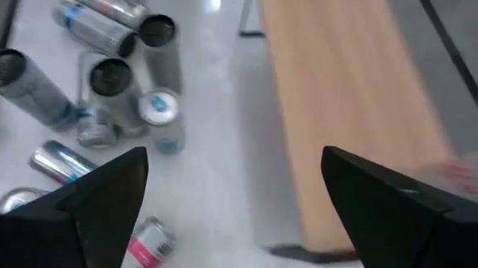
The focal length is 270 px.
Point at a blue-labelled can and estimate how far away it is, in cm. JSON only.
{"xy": [13, 76], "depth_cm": 32.2}
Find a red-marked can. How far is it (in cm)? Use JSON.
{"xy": [153, 243], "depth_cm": 34.5}
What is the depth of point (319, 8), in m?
0.399
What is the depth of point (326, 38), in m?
0.378
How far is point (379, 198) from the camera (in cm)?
7.6
